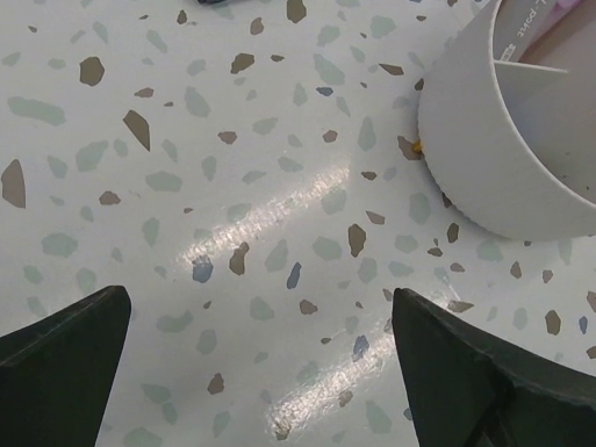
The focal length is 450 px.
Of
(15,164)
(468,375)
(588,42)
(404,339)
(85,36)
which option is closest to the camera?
(468,375)

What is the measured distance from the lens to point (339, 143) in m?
0.293

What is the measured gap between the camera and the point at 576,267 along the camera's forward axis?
0.318 metres

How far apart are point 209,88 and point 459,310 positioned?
210 mm

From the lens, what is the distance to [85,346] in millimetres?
112

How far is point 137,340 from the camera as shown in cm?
23.9

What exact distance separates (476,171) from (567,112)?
0.052 meters

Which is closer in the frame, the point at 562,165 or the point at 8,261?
the point at 8,261

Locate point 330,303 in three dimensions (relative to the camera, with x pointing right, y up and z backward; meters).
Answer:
(0.019, -0.047, -0.269)

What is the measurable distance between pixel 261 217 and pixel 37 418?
18.8cm

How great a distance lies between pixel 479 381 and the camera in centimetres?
8.6

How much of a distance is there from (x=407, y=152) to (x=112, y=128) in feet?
0.611

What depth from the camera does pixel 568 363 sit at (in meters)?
0.300

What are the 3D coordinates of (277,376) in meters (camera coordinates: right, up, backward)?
(-0.012, -0.086, -0.253)

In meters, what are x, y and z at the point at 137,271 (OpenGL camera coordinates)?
(-0.088, -0.026, -0.247)

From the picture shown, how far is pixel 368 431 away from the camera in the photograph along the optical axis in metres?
0.259

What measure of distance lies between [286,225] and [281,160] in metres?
0.041

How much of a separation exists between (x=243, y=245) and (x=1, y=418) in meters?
0.188

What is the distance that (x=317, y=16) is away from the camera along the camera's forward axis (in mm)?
308

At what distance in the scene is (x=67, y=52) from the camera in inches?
10.29

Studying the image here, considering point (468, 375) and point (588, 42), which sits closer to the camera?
point (468, 375)

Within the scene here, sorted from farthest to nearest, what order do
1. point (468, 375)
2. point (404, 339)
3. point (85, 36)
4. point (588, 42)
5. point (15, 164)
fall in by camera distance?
point (85, 36), point (15, 164), point (588, 42), point (404, 339), point (468, 375)
